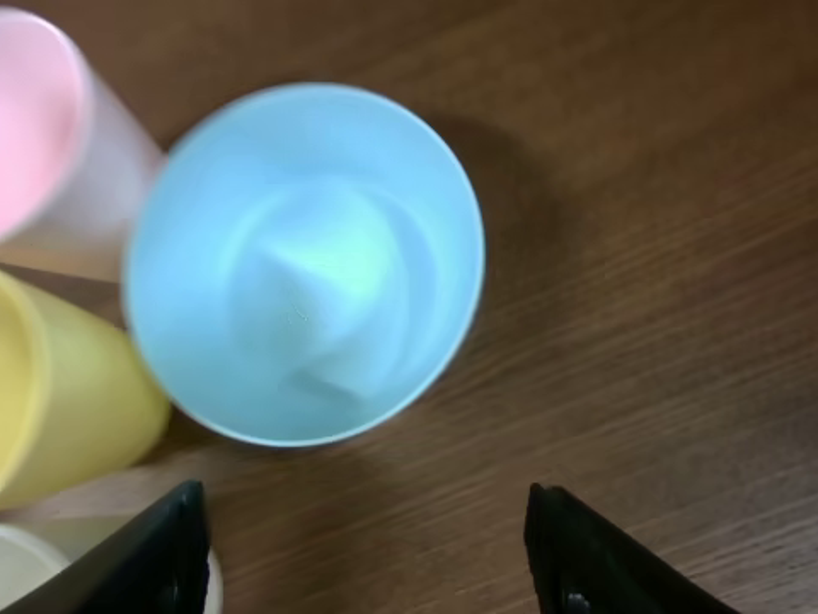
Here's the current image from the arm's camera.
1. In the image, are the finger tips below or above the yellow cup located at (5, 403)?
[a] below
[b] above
a
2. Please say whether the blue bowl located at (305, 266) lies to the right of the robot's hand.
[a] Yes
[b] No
b
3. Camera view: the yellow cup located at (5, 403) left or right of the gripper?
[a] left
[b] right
a
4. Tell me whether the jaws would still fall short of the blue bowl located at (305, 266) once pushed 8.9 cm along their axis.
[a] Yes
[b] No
a
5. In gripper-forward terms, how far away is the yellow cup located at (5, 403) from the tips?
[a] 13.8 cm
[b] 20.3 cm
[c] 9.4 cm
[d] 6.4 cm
c
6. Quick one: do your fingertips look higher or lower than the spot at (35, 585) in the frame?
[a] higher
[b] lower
a
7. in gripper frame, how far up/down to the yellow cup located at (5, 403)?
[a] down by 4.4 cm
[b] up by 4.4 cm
a
